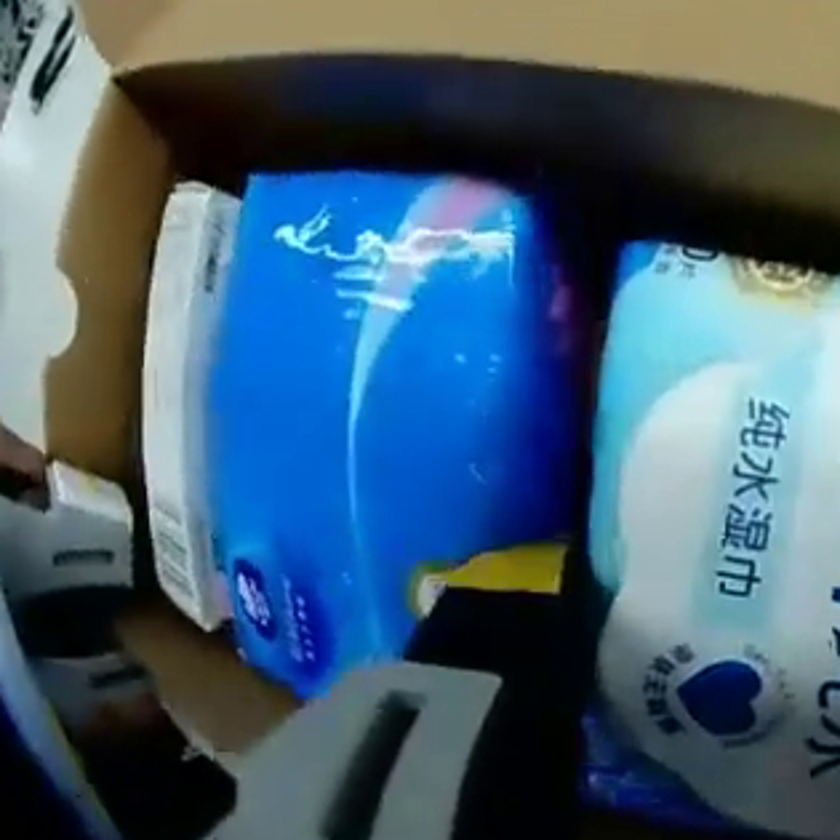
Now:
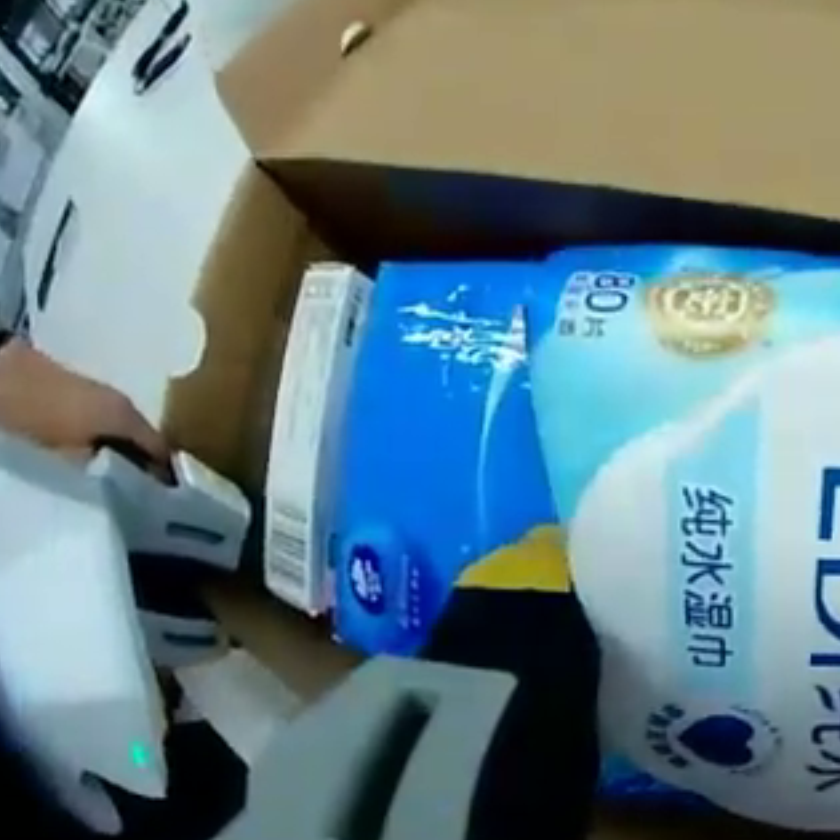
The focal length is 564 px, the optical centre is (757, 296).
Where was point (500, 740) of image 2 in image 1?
on the gripper
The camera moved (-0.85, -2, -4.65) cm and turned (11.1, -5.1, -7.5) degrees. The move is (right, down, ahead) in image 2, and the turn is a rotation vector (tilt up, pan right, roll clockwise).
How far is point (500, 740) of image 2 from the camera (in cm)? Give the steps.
Same point in image 1: it moves with the camera, so can't triangulate
Depth ≈ 4.5 cm
